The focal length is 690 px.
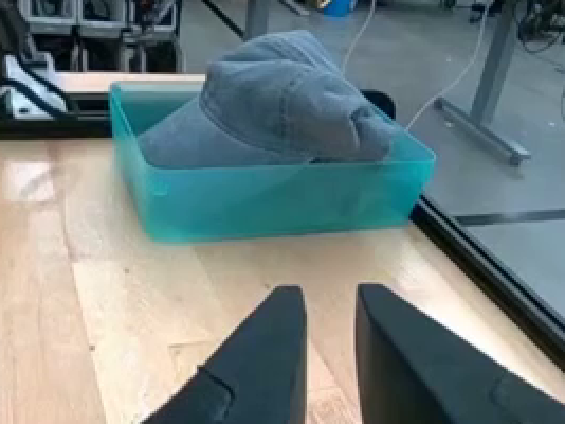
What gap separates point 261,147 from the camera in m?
0.533

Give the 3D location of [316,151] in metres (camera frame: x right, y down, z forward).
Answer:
(0.026, -0.047, 0.532)

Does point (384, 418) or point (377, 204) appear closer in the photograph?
point (384, 418)

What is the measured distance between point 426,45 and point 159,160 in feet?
13.166

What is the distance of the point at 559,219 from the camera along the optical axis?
2.629 m

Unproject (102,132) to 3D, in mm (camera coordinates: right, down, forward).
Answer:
(-180, -79, 674)

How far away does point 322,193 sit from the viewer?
0.555 m

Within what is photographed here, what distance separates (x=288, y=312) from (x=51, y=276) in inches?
16.31

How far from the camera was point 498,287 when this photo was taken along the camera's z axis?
52.9 centimetres

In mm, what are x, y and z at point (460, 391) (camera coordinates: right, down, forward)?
(18, 18, 70)

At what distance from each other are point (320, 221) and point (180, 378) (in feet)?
0.688

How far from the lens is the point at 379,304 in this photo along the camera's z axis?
96 millimetres

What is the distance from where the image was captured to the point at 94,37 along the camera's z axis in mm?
2194

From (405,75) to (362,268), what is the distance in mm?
3314

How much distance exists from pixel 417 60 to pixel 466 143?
1015 millimetres

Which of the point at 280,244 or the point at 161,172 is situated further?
the point at 280,244

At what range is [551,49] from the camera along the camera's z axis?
4865 millimetres

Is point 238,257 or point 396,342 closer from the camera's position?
point 396,342

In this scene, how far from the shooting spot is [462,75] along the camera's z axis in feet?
12.491

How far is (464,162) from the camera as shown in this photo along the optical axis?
295.1 cm

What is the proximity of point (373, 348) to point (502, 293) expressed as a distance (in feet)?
1.513

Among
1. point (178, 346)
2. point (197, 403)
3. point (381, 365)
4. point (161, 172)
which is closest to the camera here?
point (197, 403)

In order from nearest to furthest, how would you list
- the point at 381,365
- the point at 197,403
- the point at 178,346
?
the point at 197,403
the point at 381,365
the point at 178,346
